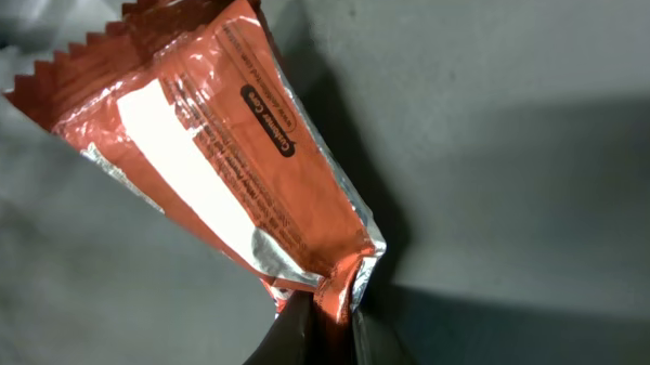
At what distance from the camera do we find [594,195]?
3.09 inches

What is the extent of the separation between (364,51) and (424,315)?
0.223 feet

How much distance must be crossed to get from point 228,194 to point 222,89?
2.3 centimetres

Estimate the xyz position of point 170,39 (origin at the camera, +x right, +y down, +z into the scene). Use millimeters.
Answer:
(-33, -31, 76)

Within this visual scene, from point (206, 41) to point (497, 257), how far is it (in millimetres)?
83

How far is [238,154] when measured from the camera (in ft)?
0.257

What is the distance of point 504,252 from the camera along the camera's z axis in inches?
3.32

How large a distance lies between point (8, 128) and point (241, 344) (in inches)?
3.73

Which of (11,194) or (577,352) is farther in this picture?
(11,194)

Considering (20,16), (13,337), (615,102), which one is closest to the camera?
(615,102)

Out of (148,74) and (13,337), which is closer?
(148,74)

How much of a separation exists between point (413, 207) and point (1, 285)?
0.442 ft

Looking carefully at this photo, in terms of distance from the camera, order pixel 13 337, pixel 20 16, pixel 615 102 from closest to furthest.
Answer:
pixel 615 102 → pixel 20 16 → pixel 13 337

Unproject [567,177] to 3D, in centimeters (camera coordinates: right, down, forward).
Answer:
(5.5, -0.1, 7.9)

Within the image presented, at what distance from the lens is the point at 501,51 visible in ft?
0.251

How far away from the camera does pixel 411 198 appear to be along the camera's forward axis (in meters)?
0.086

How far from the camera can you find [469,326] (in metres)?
0.090

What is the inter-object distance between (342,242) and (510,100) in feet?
0.163

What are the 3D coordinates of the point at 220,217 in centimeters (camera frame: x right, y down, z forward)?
(-2.4, 0.8, 8.2)

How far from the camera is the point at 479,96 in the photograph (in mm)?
79

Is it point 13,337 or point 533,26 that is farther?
point 13,337

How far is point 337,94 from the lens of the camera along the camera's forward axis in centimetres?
8.5

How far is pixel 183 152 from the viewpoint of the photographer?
0.079m
